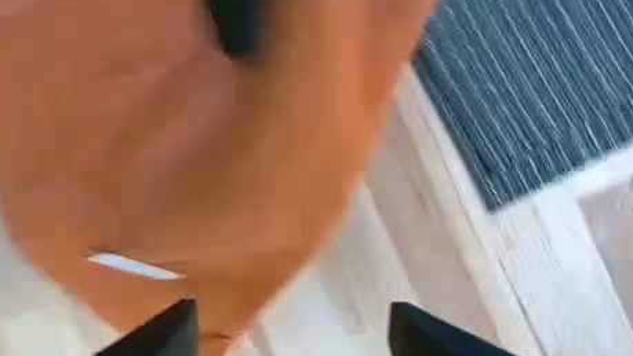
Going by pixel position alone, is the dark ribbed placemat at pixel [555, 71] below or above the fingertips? Above.
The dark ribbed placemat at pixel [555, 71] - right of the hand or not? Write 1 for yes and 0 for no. 1
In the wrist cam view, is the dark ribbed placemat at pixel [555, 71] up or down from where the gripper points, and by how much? Up: 5.9 centimeters.
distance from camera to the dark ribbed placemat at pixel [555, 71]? 20.9 centimeters.
